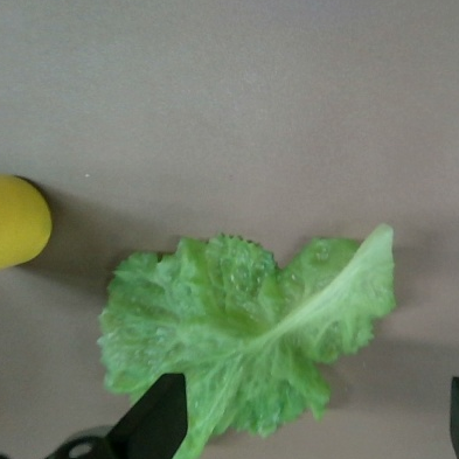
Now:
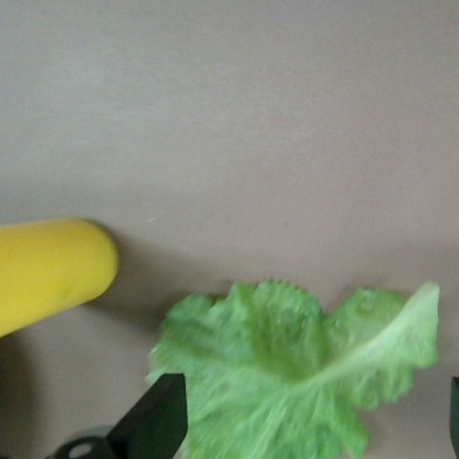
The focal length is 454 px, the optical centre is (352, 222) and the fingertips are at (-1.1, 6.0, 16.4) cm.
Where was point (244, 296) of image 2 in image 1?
[193, 251]
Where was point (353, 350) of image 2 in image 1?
[308, 301]
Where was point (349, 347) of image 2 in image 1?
[305, 298]
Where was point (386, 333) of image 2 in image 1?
[339, 280]
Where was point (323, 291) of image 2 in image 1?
[278, 244]
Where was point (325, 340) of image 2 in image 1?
[281, 294]
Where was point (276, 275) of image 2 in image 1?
[225, 229]
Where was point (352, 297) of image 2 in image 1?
[307, 248]
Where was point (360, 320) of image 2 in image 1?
[315, 270]
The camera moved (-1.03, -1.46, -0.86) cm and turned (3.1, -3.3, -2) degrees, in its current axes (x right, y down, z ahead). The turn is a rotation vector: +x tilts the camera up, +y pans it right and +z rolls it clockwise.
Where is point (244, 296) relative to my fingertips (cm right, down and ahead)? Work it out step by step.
In image 1: (193, 251)
Lens distortion: small
Without the rotation = (193, 251) rotated by (-3.1, 3.3, 2) degrees = (220, 270)
Shift in y = 270 - 296 = -26 px
Pixels from centre = 270 - 222 = 48 px
Depth = (focal length × move down - pixels from centre × move ahead) / shift = (454 × (-1.46) - 48 × (-0.86)) / (-26) = (-662.84 - (-41.28)) / (-26) = -621.56 / (-26) = 23.9 cm
Right of the camera = (x - centre x) × depth / focal length = (244 - 352) × 23.9 / 454 = -5.7 cm
Down from the camera = (y - centre y) × depth / focal length = (296 - 222) × 23.9 / 454 = 3.9 cm
Offset = (right, down, depth) - fingertips = (-5.7, 3.9, 23.9) - (-1.1, 6.0, 16.4) = (-4.6, -2.1, 7.5) cm
Would closing now pinch that exact spot? no
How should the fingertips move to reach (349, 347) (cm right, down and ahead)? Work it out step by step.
In image 1: (305, 298)
Lens distortion: small
Without the rotation = (305, 298) rotated by (-3.1, 3.3, 2) degrees = (328, 322)
Shift in y = 322 - 347 = -25 px
Pixels from centre = 322 - 222 = 100 px
Depth = (focal length × move down - pixels from centre × move ahead) / shift = (454 × (-1.46) - 100 × (-0.86)) / (-25) = (-662.84 - (-86)) / (-25) = -576.84 / (-25) = 23.1 cm
Right of the camera = (x - centre x) × depth / focal length = (349 - 352) × 23.1 / 454 = -0.2 cm
Down from the camera = (y - centre y) × depth / focal length = (347 - 222) × 23.1 / 454 = 6.4 cm
Offset = (right, down, depth) - fingertips = (-0.2, 6.4, 23.1) - (-1.1, 6.0, 16.4) = (0.9, 0.4, 6.7) cm
Would closing now pinch that exact spot? no
